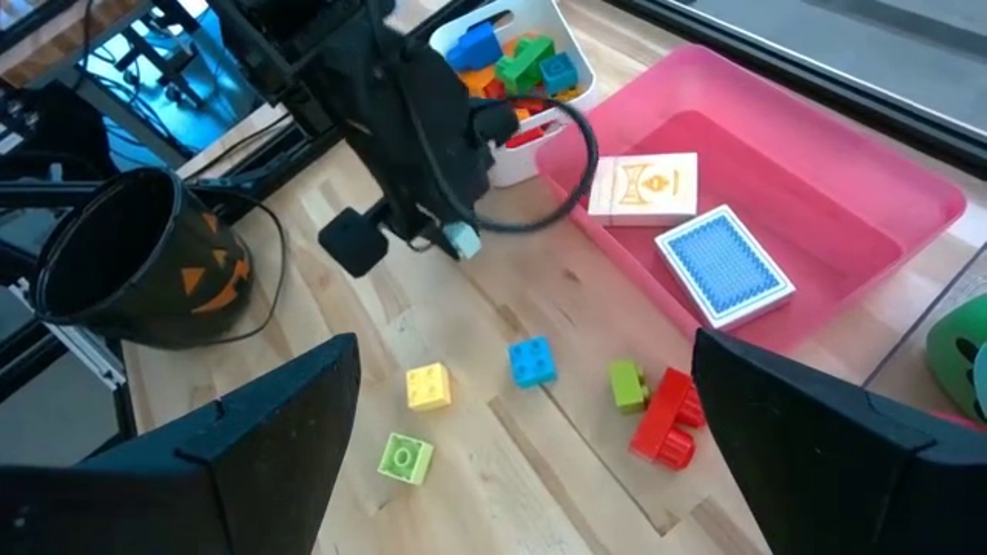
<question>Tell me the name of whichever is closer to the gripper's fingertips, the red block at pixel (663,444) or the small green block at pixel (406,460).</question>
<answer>The red block.</answer>
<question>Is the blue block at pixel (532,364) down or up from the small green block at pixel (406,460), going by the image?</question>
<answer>Up.</answer>
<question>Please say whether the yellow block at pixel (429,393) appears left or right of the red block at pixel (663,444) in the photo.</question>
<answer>Left.</answer>
